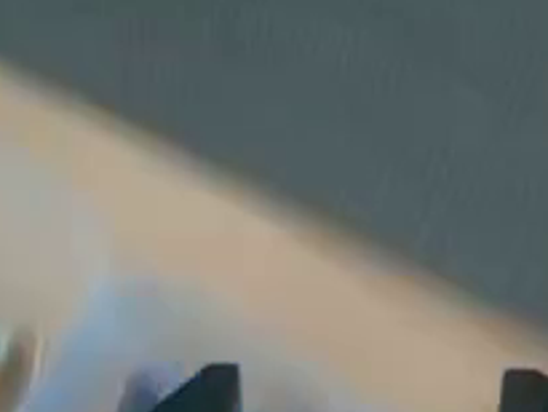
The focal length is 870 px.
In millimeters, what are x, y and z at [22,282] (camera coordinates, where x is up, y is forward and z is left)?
(-31, 345, 100)

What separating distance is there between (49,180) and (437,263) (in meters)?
0.159

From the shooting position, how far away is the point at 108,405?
13.04 inches

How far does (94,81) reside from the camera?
1.197 feet

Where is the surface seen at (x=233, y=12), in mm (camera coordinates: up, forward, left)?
(80, 370, 17)

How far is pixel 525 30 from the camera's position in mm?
363

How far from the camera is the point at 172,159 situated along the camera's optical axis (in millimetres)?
356

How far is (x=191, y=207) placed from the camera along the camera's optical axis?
351mm

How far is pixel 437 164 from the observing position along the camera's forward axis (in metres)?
0.351

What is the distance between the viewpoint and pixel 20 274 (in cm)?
34.6

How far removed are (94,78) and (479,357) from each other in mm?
192

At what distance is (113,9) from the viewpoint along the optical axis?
1.221ft

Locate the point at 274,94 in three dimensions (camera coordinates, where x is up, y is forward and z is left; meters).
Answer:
(0.045, 0.361, 0.000)

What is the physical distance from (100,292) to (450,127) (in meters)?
0.155

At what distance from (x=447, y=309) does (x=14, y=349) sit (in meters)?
0.170

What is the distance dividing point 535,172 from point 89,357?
0.191m

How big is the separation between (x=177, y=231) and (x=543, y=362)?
0.153m

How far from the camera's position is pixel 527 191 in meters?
0.347
